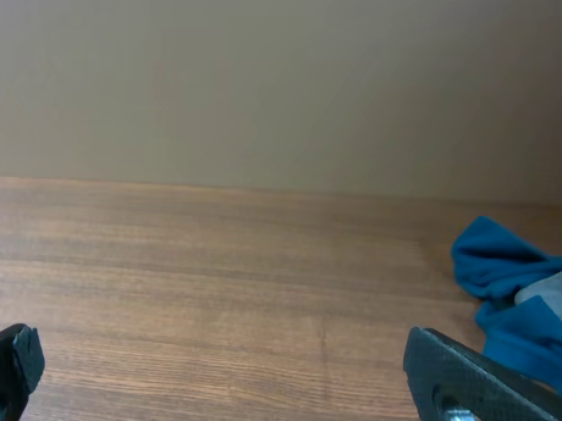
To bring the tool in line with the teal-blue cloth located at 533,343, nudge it right.
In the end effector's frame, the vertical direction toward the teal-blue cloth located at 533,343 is down.
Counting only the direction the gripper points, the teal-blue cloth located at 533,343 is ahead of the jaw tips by 6.6 inches.
